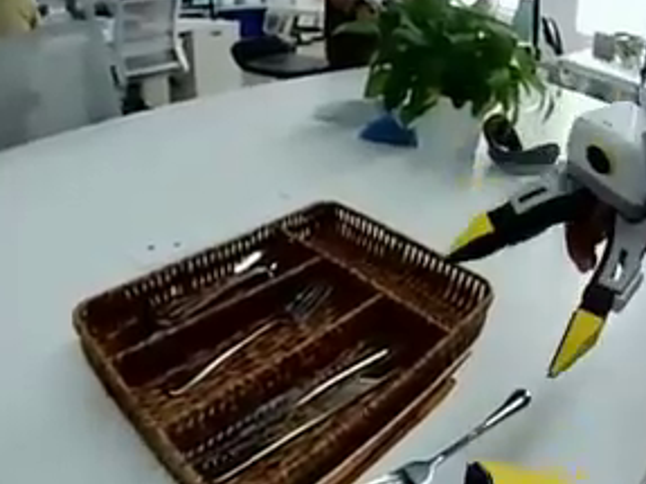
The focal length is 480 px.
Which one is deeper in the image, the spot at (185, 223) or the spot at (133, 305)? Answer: the spot at (185, 223)
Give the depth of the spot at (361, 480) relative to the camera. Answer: 33.3 cm
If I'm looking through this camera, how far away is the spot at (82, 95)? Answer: 109.6 cm
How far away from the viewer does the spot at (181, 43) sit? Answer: 281.4 cm
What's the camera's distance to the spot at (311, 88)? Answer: 132.3 cm
